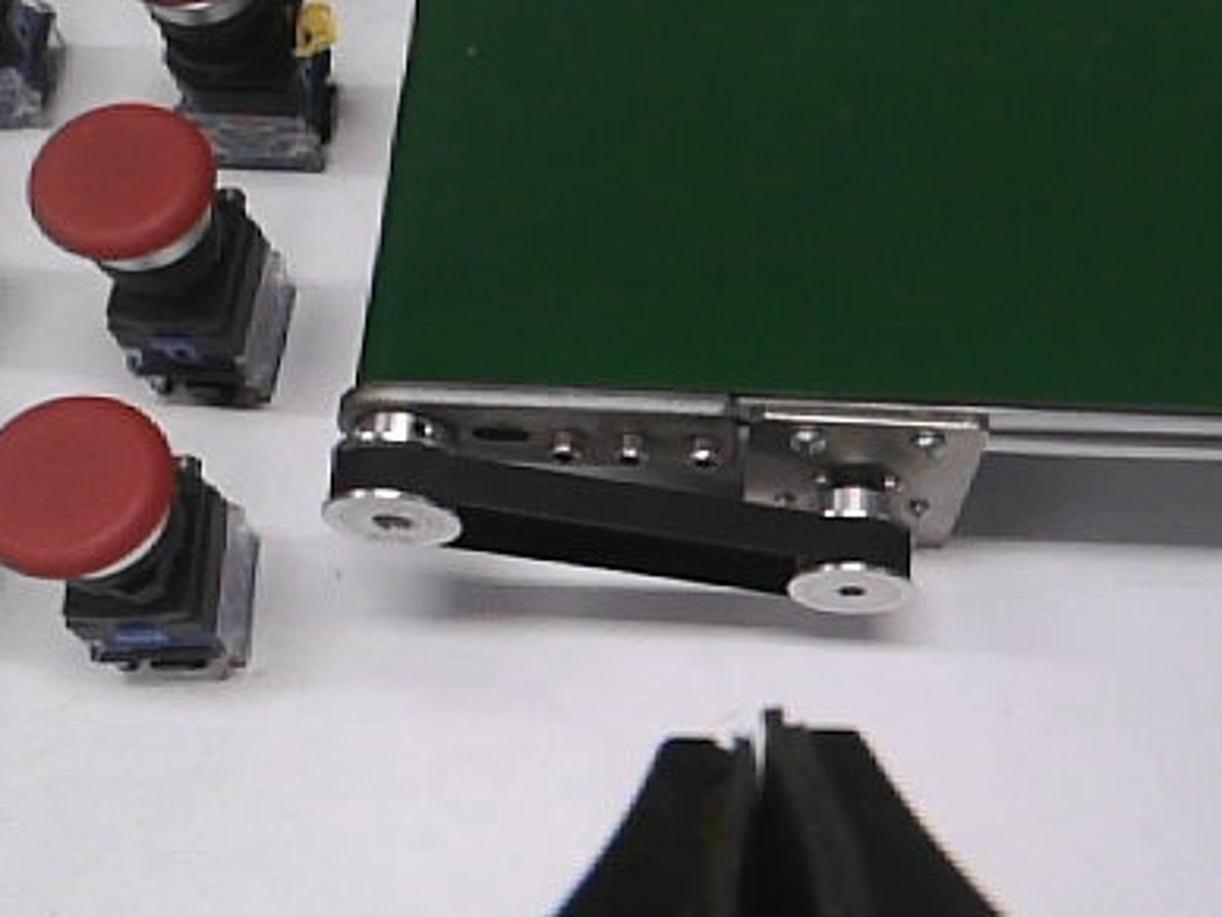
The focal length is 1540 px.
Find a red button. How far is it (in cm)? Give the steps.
Position in the image: (74, 483)
Edges: (72, 398), (72, 578)
Size in pixels = 578 − 398 = 180 px
Actual size ≈ 3.6 cm
Depth = focal length × actual size / size in pixels = 1540 × 3.6 / 180 = 30.8 cm
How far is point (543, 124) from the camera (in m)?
0.337
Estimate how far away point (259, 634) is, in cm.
36.5
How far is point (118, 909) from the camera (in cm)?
33.9
